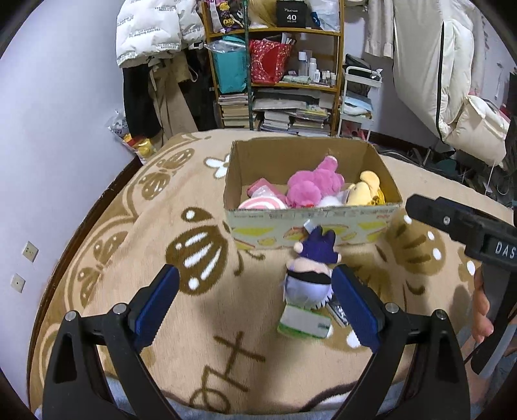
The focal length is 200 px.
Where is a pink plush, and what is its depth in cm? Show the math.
Position in the image: (311, 185)
Edges: (305, 170), (321, 199)
Apparent size = √((321 − 305)² + (199 − 170)²) = 33 px
Actual size ≈ 5.2 cm
Distance = focal length × actual size ÷ apparent size = 200 × 5.2 ÷ 33 = 31.5 cm
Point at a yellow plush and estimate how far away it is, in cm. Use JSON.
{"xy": [366, 191], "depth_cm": 27.3}
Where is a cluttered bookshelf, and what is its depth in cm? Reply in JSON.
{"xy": [284, 74], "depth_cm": 91.5}
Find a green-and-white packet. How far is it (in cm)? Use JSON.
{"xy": [305, 323], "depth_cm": 17.8}
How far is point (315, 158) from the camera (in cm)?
33.2
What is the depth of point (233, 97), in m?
0.95
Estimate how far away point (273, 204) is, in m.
0.27
